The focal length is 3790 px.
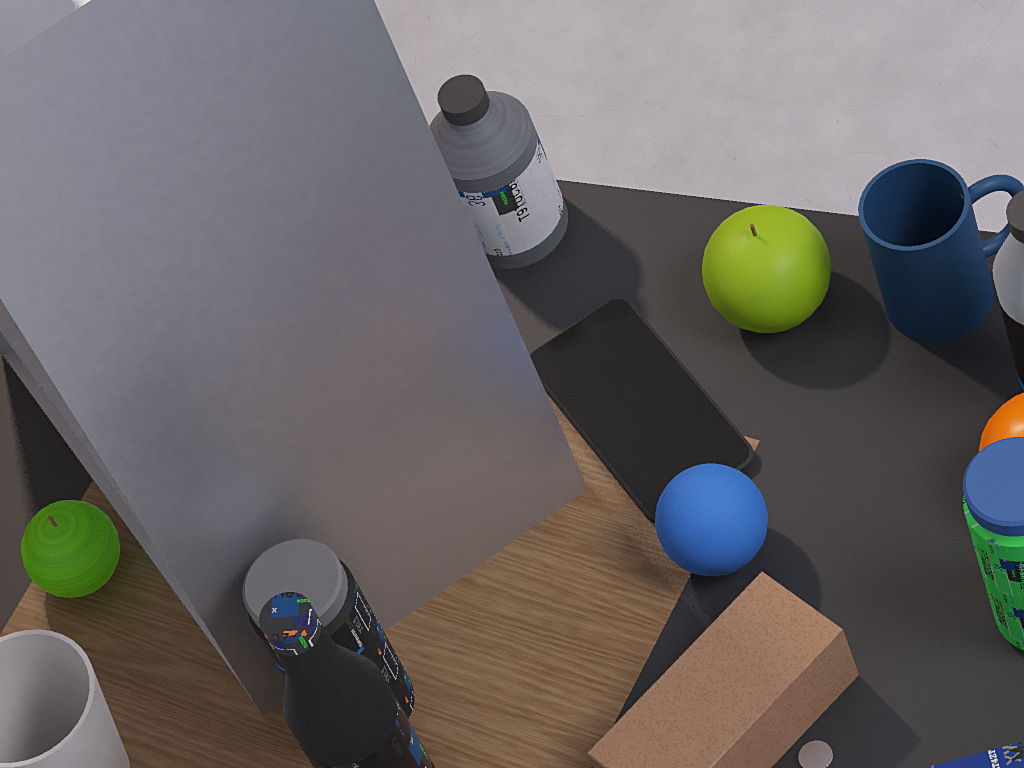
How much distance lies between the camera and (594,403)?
2.34m

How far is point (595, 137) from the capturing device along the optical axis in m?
3.28

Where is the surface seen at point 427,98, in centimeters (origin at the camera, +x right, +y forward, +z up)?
(-7.5, 335.0, 25.2)

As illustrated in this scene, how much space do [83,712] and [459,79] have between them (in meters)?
0.45

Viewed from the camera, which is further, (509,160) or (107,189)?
(509,160)

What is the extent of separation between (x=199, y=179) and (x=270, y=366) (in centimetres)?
16.2

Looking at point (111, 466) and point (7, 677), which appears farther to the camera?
point (7, 677)

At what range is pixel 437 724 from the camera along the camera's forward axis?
224.9 cm

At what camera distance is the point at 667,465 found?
2.30 m

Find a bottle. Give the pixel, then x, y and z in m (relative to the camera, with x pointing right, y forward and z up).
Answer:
[336,695], at (-0.096, 2.076, -0.171)

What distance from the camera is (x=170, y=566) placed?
2139 millimetres

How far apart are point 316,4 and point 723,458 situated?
504mm

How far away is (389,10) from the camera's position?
341.8 cm

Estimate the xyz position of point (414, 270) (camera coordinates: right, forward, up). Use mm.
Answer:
(-54, 2088, 63)

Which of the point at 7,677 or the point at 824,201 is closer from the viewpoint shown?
the point at 7,677

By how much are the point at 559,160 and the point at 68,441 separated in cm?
94.4

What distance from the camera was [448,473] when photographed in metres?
2.23

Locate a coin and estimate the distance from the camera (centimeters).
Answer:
(815,755), 217.3 centimeters

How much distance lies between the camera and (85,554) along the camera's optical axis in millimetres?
2323
